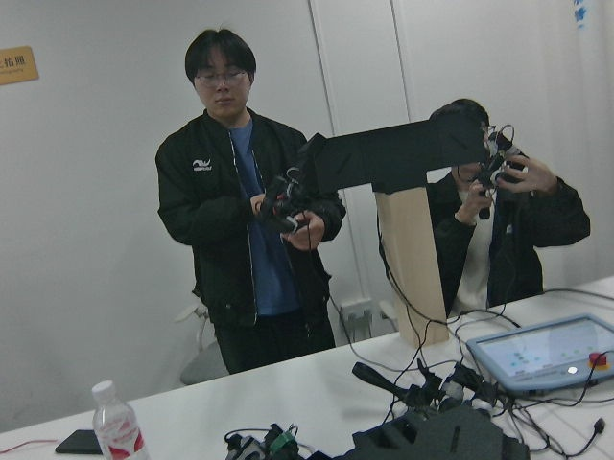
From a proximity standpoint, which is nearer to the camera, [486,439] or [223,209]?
[486,439]

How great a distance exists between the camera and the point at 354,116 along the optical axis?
240.8 centimetres

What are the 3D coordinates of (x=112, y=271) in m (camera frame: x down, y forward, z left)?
(0.208, 2.368, 1.033)

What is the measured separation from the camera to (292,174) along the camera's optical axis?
109.8cm

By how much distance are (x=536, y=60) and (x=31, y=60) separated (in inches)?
105.81

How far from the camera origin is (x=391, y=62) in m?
2.399

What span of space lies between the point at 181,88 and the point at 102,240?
892 millimetres

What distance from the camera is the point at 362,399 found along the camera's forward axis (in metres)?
0.939

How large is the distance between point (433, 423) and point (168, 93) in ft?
6.961

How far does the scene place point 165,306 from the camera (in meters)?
2.429

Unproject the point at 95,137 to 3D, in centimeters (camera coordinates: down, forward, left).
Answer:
(-48.5, 227.0, 107.9)

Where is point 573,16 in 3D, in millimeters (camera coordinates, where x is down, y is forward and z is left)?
(-1109, 2273, -1362)

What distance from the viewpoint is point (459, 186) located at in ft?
4.501

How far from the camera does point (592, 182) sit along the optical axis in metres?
2.368

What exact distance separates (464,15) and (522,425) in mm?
2296

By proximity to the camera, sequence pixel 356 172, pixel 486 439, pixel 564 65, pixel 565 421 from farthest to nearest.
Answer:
pixel 564 65, pixel 356 172, pixel 565 421, pixel 486 439

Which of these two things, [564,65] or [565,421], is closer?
[565,421]

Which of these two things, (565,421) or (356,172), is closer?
(565,421)

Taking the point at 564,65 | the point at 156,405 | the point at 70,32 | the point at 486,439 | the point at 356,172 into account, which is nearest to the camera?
the point at 486,439

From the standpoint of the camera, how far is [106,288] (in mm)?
2375

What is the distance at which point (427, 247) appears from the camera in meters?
1.060

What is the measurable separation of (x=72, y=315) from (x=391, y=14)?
2330mm

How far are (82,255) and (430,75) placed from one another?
2.097 meters
